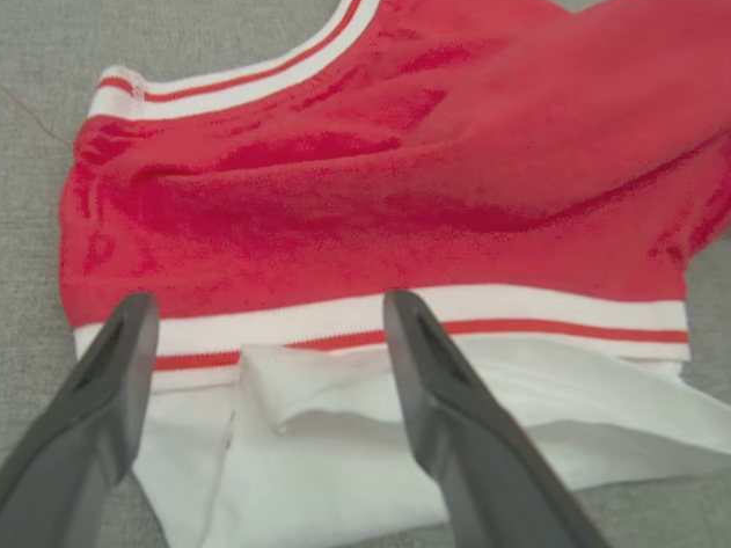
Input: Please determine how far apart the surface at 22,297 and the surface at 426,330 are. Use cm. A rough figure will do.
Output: I get 10 cm.
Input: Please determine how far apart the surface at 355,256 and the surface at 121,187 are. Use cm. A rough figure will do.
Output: I get 6 cm.
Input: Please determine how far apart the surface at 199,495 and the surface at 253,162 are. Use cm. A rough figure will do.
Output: I get 9 cm.
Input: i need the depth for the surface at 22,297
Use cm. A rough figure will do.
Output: 13 cm or so.
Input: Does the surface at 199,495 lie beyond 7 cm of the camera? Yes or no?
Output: Yes
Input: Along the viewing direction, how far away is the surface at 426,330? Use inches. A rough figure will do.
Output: It's roughly 4 in from the lens.
